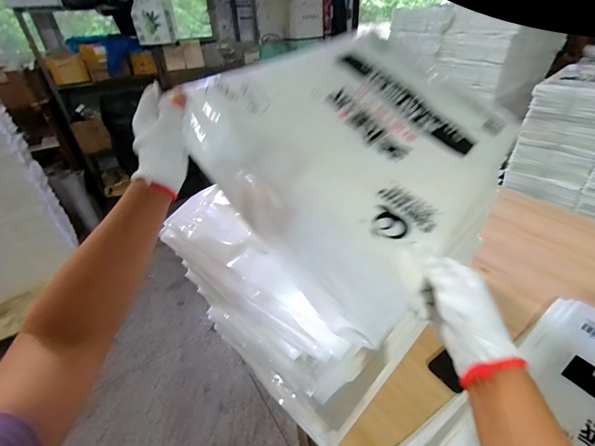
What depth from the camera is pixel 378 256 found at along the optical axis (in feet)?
1.137

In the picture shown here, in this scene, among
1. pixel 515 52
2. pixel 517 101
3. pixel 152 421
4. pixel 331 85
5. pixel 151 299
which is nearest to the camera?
pixel 331 85

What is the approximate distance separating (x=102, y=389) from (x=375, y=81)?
69.63 inches

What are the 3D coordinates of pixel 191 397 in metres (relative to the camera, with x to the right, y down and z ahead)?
(-0.500, 0.824, 1.431)

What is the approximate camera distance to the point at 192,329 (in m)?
1.697

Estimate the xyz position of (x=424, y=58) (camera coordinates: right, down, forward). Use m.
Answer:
(0.995, -1.296, 2.388)

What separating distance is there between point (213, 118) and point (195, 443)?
144.0 centimetres

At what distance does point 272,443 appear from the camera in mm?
1252

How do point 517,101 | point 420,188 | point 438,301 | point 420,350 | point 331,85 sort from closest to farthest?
1. point 438,301
2. point 420,188
3. point 331,85
4. point 420,350
5. point 517,101

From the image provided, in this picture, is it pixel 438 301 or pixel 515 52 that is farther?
pixel 515 52

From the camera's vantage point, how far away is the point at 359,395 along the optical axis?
53.8 cm

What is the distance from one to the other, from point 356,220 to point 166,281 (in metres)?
1.909

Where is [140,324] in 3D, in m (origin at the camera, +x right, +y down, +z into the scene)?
(-0.892, 0.576, 1.724)

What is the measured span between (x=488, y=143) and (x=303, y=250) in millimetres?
426

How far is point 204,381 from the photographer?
1.478 m

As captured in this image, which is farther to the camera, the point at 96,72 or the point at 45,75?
the point at 96,72

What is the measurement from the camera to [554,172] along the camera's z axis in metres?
1.716

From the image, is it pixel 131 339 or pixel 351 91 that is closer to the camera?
pixel 351 91

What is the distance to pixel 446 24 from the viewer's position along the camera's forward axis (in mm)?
2213

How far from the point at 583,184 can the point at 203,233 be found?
6.802 ft

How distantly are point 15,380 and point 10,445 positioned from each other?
68 millimetres

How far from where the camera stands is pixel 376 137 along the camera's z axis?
45.7 cm

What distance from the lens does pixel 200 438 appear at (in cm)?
129.9
